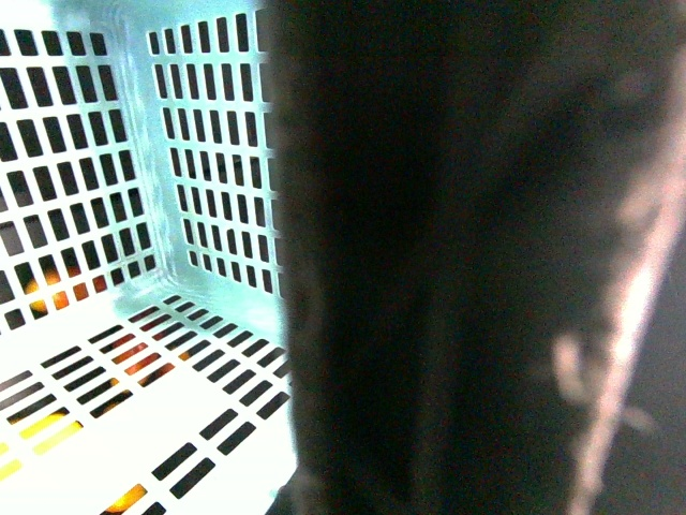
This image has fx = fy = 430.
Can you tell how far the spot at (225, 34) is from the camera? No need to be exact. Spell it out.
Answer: twenty-six centimetres
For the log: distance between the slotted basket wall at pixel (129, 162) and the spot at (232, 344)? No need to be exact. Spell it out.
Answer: fifteen centimetres
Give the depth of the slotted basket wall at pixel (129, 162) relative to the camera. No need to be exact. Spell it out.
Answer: thirty-one centimetres
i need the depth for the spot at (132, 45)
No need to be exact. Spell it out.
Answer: twenty-seven centimetres
